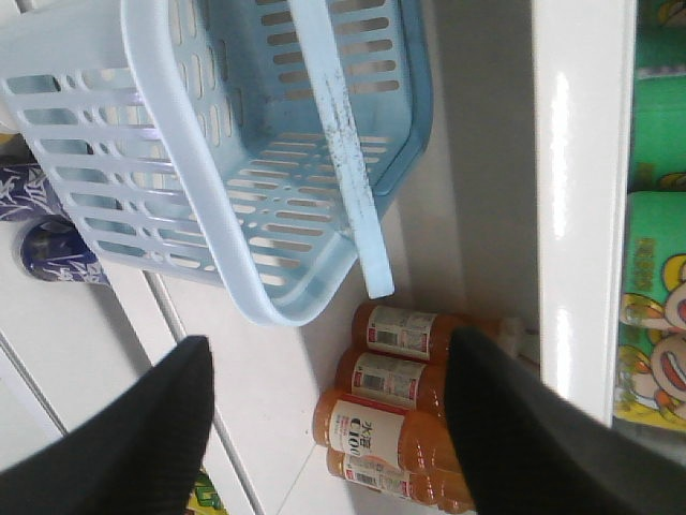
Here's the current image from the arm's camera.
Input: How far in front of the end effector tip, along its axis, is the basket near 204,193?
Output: approximately 4.4 in
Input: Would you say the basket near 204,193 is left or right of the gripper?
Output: left
